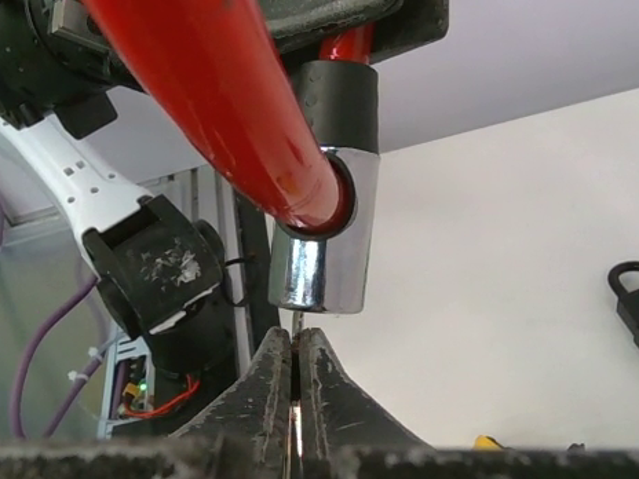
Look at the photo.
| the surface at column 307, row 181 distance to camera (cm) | 7 |
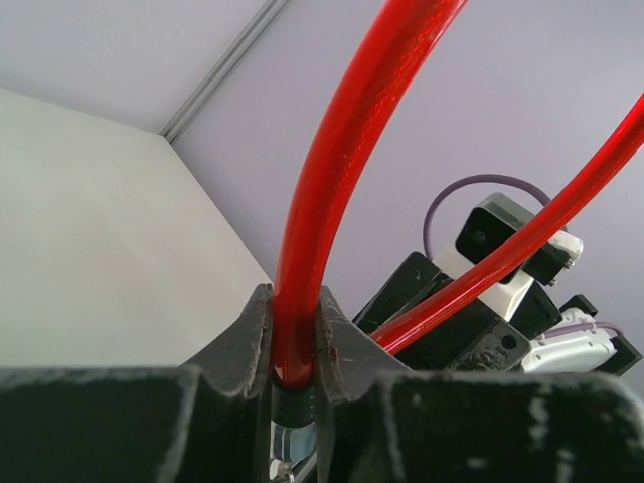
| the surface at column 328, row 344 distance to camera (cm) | 9 |
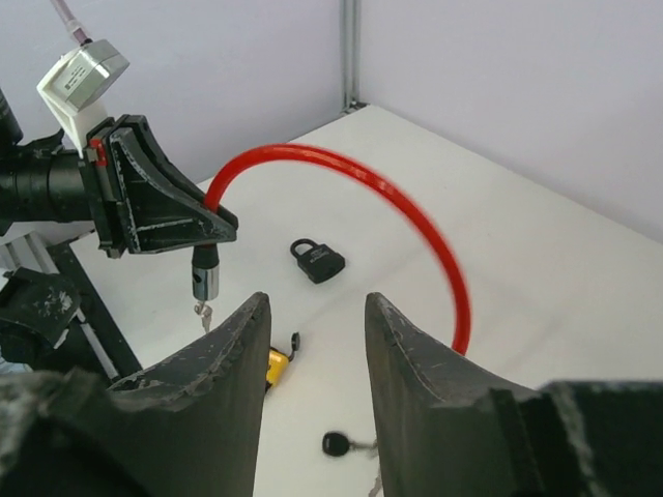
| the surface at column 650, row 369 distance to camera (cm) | 54 |
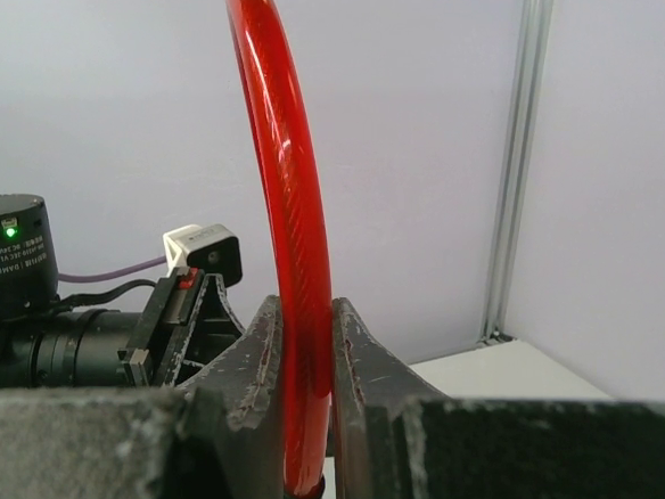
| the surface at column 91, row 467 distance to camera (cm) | 3 |
